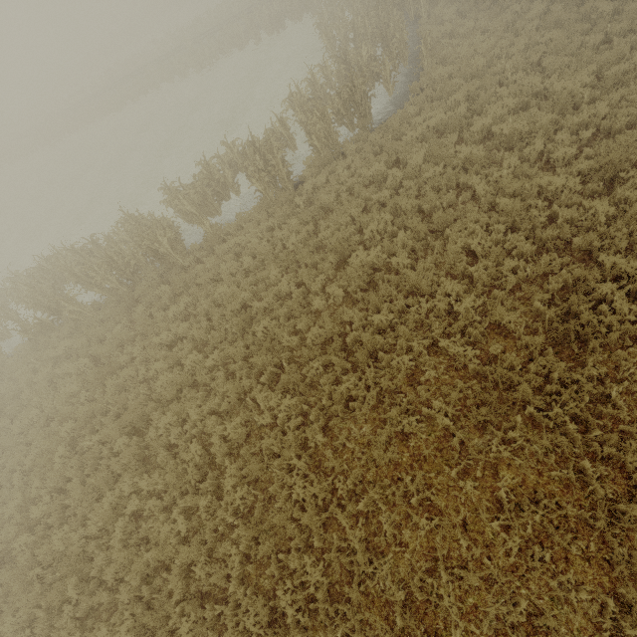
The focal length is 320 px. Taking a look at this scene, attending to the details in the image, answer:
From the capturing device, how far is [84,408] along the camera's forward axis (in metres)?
10.1

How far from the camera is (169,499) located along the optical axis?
767 centimetres

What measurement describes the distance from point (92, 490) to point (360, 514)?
7131mm

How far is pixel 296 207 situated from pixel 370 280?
485 cm

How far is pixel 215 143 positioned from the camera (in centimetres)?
1938

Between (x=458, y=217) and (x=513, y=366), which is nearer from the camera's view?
(x=513, y=366)

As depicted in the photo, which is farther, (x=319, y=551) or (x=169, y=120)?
(x=169, y=120)

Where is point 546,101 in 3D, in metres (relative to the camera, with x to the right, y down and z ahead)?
(7.02, -6.68, 9.79)

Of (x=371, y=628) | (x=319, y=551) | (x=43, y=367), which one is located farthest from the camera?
(x=43, y=367)

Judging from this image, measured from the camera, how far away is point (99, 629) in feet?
22.5

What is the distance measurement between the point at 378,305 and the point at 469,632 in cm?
605

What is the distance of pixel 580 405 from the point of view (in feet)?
18.0

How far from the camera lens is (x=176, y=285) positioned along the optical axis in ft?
39.1

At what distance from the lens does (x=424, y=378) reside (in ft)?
22.5

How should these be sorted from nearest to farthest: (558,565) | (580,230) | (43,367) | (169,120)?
(558,565), (580,230), (43,367), (169,120)

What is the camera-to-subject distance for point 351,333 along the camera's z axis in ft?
25.6

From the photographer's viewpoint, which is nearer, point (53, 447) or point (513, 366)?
point (513, 366)

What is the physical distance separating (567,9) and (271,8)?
2100 cm

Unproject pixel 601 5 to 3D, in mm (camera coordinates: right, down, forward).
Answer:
(9106, -10066, 10242)

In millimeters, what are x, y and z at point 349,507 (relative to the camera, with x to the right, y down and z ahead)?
(599, 3606, 6090)

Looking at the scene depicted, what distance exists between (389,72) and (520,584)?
1594cm

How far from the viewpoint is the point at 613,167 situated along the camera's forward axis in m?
7.28

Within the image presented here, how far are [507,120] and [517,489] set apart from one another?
10.1 metres
